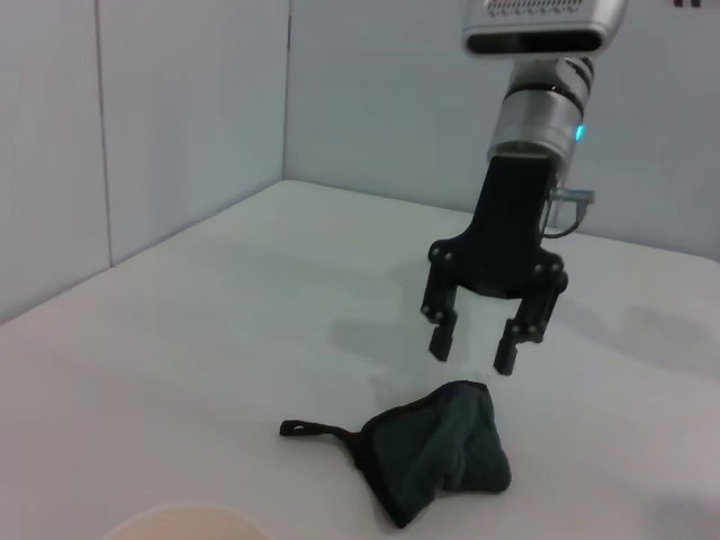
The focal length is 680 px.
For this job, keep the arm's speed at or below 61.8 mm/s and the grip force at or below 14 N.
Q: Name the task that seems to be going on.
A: Picking up or handling a cloth
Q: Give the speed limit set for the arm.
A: The arm's speed limit is 61.8 mm/s.
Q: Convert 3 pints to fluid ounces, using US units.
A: Three US pints equal 48 US fluid ounces.
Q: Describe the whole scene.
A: A silver and black robot arm reaches down over a white surface, with its two-fingered gripper above a dark green cloth with black trim and a loop. Plain pale panels stand behind the surface, and part of a pale, rounded object shows at the bottom edge.
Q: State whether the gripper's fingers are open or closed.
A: The gripper's fingers are open.
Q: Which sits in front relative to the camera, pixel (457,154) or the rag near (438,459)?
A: The rag near (438,459) is closer.
